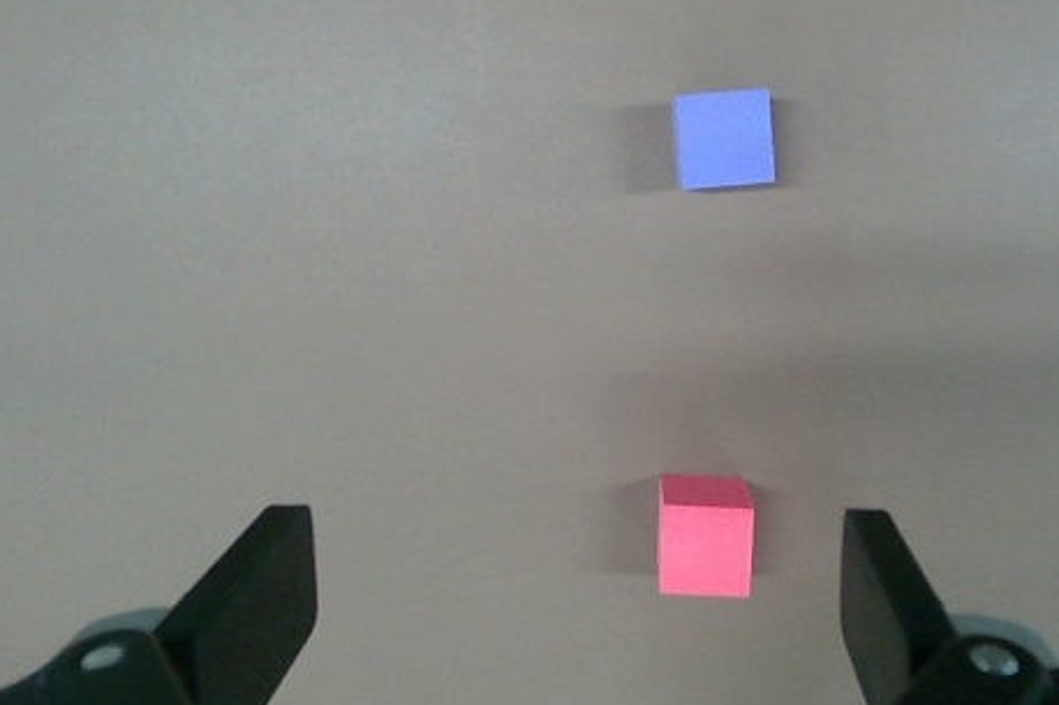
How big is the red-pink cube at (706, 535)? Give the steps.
Actual span ≈ 7.8 cm
Edge pixels: (706, 477), (706, 595)
Span in pixels = 595 − 477 = 118 px
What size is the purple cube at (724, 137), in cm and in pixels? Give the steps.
Actual span ≈ 6.1 cm
Edge pixels: (721, 90), (727, 185)
Span in pixels = √((727 − 721)² + (185 − 90)²) = 95 px
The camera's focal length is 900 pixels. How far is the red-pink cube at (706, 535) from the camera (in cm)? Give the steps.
Depth = focal length × actual span ÷ span in pixels = 900 × 7.8 ÷ 118 = 59.5 cm
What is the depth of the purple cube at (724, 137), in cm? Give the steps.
Depth = focal length × actual span ÷ span in pixels = 900 × 6.1 ÷ 95 = 57.8 cm
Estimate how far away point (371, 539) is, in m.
0.66
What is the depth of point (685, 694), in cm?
66.7
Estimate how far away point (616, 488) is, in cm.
65.4
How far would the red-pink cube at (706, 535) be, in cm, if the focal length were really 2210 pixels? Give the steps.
Depth = focal length × actual span ÷ span in pixels = 2210 × 7.8 ÷ 118 = 146.1 cm
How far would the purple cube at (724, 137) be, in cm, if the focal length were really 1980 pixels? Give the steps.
Depth = focal length × actual span ÷ span in pixels = 1980 × 6.1 ÷ 95 = 127.1 cm
